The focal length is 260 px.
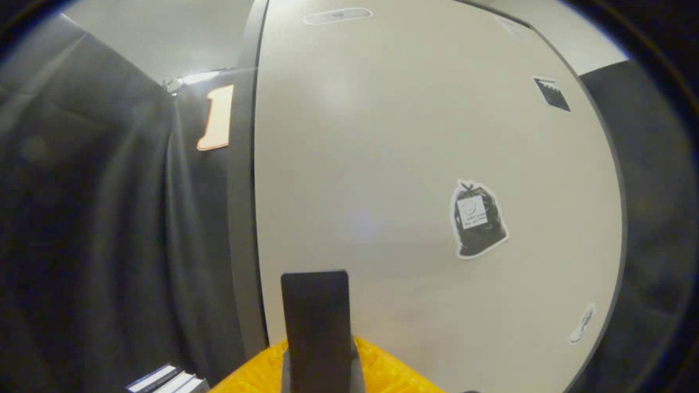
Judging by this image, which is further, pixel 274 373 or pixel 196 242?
pixel 196 242

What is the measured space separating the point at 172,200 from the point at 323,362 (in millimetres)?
746

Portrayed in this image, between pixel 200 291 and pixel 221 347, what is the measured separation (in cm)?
18.6

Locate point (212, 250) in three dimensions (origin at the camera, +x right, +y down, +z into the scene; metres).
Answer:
(-0.353, 0.150, 0.585)

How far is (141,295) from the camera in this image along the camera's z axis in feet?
1.595

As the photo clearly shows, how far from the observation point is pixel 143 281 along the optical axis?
19.98 inches

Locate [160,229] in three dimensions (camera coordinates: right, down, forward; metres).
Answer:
(-0.548, 0.085, 0.598)

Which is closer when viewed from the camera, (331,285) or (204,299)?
(331,285)

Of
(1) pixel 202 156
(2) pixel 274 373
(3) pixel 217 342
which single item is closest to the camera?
(2) pixel 274 373

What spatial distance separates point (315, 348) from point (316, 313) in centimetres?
1.9

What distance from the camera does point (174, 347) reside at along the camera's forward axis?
467 millimetres

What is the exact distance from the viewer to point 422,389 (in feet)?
0.202

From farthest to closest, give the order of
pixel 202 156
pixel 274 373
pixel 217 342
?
pixel 202 156
pixel 217 342
pixel 274 373

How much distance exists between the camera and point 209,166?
658 mm

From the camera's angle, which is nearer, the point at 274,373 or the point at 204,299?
the point at 274,373

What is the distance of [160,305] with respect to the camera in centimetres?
50.6

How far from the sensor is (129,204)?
546 millimetres

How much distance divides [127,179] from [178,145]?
0.709ft

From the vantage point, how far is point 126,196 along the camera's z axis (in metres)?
0.540

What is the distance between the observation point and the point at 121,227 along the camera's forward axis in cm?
49.9

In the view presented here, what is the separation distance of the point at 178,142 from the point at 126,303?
59.6cm

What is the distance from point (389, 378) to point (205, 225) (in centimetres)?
66.7

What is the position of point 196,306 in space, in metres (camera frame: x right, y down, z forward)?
(-0.410, 0.327, 0.542)
